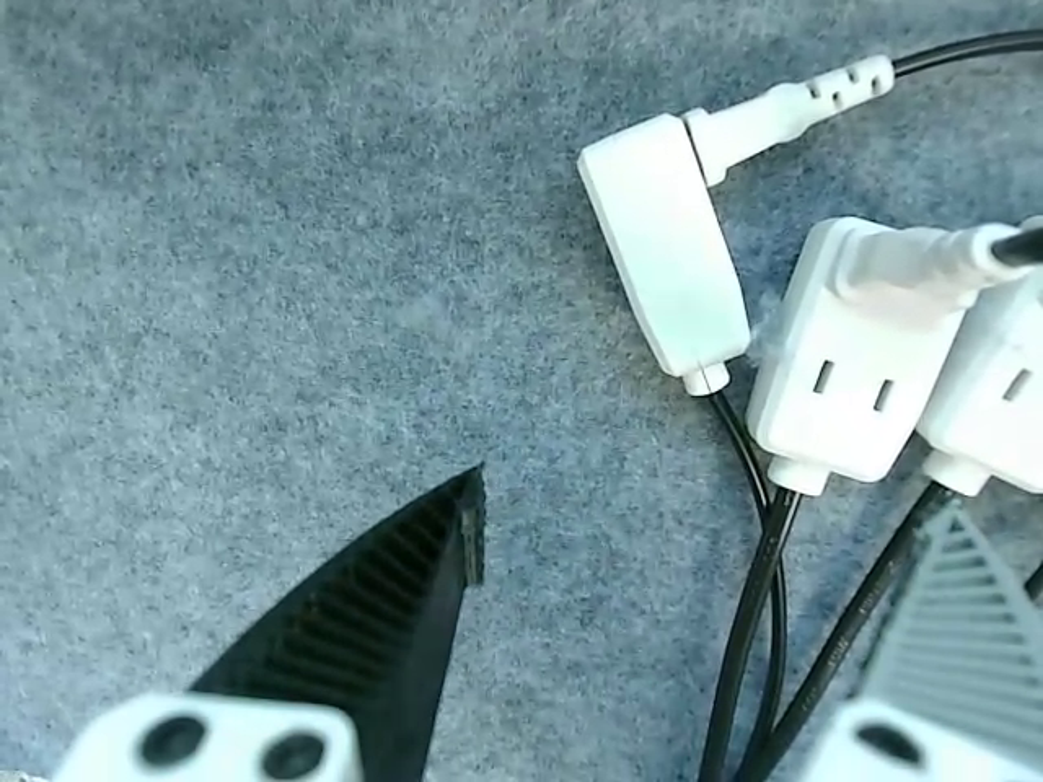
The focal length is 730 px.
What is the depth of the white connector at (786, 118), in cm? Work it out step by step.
Real size: about 4.3 cm
Opposite edges: (696, 150), (893, 82)
Size in pixels = sqrt((893 - 696)^2 + (150 - 82)^2) = 208 px
Distance from the camera = focal length * real size / size in pixels = 730 * 4.3 / 208 = 15.1 cm
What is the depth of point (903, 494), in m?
0.180
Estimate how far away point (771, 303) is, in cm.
17.6
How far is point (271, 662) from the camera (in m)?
0.087
